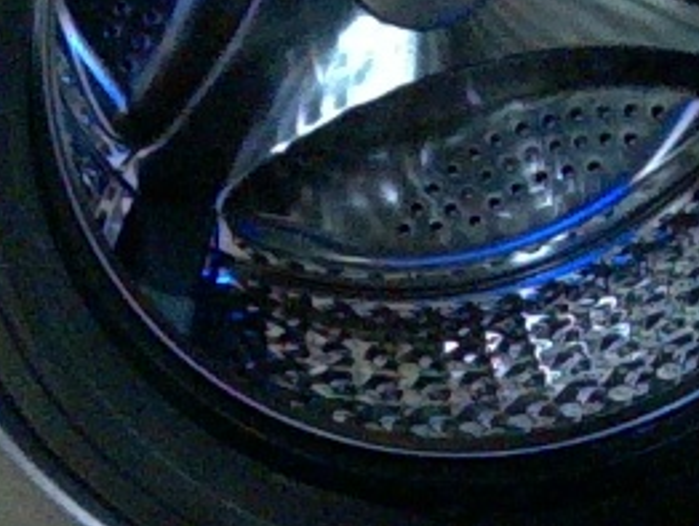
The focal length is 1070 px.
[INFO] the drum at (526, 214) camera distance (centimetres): 81.4
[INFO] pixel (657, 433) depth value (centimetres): 43.9
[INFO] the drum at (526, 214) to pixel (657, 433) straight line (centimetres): 39.0
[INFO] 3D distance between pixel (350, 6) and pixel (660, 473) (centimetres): 44.3
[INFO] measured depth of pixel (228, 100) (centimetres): 79.3
